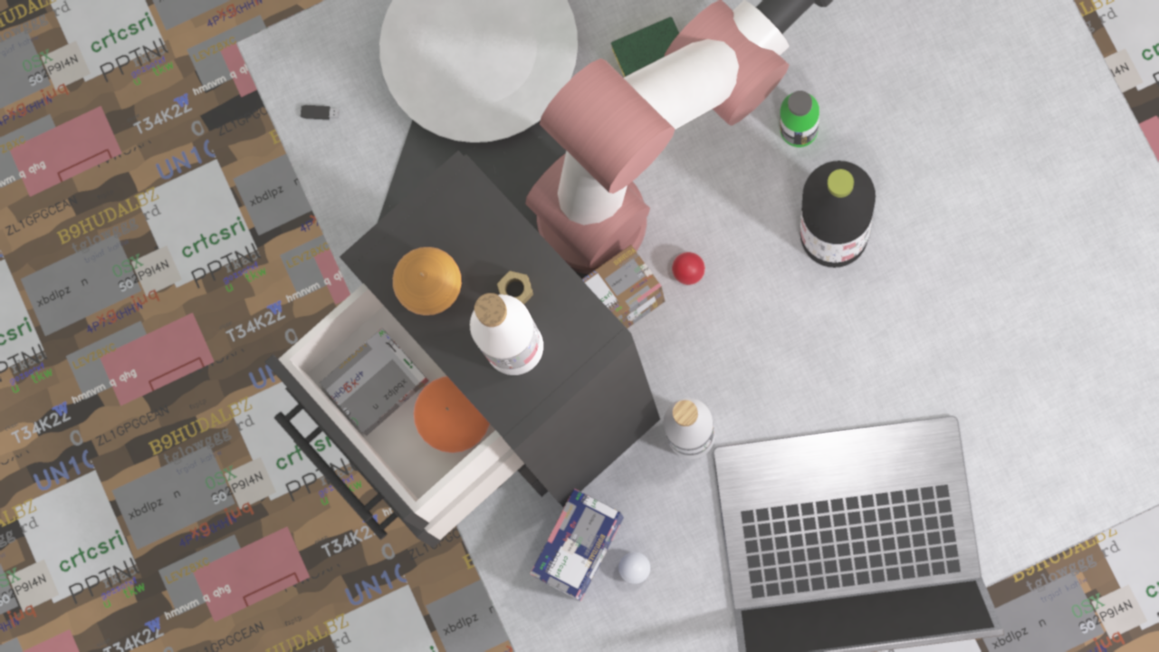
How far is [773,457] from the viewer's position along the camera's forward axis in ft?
10.652

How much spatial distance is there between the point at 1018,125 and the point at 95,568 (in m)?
1.598

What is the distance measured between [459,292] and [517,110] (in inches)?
28.28

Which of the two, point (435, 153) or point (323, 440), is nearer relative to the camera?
point (435, 153)

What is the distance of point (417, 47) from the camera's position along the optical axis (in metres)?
3.372

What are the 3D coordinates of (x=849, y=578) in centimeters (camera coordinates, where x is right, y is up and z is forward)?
(34.0, -31.7, 321.4)

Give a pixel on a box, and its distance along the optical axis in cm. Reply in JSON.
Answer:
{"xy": [627, 286], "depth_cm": 319.2}

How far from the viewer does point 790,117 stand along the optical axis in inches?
126.41

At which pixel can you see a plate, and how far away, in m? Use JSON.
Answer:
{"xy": [477, 62], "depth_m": 3.365}

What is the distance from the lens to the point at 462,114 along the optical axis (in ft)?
10.990

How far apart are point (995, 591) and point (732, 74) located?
1094mm

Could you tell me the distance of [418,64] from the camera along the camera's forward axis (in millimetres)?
3368

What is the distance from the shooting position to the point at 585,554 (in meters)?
3.176

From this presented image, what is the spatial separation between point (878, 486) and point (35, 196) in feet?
5.074

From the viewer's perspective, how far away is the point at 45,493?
156.71 inches

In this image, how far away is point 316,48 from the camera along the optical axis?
339.1 cm

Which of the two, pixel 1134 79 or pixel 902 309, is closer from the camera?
pixel 902 309

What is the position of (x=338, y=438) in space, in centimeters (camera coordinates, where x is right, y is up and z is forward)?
(-25.2, -11.8, 267.2)

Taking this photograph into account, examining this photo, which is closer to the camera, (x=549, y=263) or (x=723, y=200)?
(x=549, y=263)
